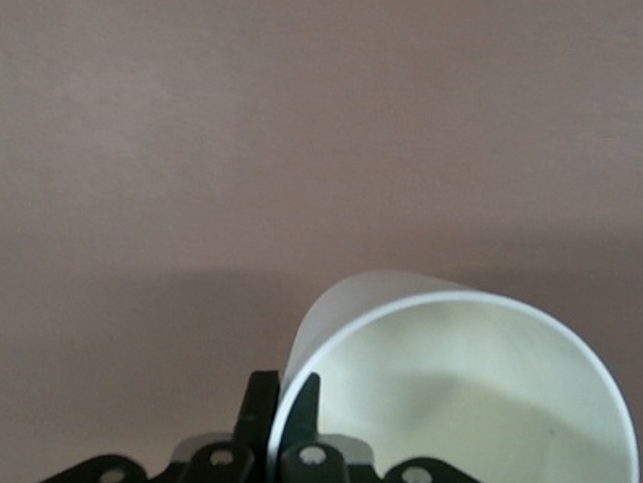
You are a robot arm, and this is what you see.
Q: Estimate the camera's range to the spot at 107,88. [inches]
A: That's 11 in.
Q: Under 17 in from the camera, the spot at 405,204? True or false?
A: true
Q: What depth does the camera see the spot at 580,143 at? [inches]
A: That's 11 in.
Q: Determine whether the spot at 640,218 is located at a distance greater than 20 in from the camera. True or false?
A: false
Q: How far back from the lens is the spot at 596,195? [inches]
A: About 11 in.
Q: I'd like the distance from the camera to the spot at 437,69. [inches]
A: That's 11 in.
Q: So how far away from us is the spot at 479,67 in this picture? [inches]
A: Its depth is about 11 in.
